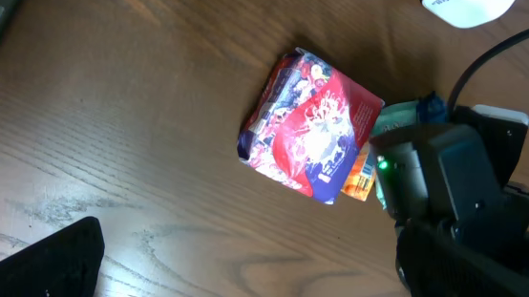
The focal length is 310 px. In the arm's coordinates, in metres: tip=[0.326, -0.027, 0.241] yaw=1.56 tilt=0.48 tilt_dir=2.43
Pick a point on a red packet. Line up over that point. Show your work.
Red packet: pixel (312, 125)
Where the gripper would land: (172, 136)
Gap right in the image: about 0.132 m
Gap up in the image: about 0.014 m
Image right, in the arm's axes = (cos(yaw), sin(yaw)) = (cos(1.56), sin(1.56)) = (0.011, 1.000)
Image up, in the arm's axes = (-sin(yaw), cos(yaw)) = (-1.000, 0.011)
Move = gap right * image right + gap up * image up = 0.132 * (0.011, 1.000) + 0.014 * (-1.000, 0.011) = (-0.013, 0.132) m
Goal = tip + move = (0.326, -0.027) + (-0.013, 0.132) = (0.313, 0.105) m
Length of the move = sqrt((-0.013)^2 + 0.132^2) = 0.133 m
Lined up before the move (within 0.02 m)? 0.133 >= 0.02, so no
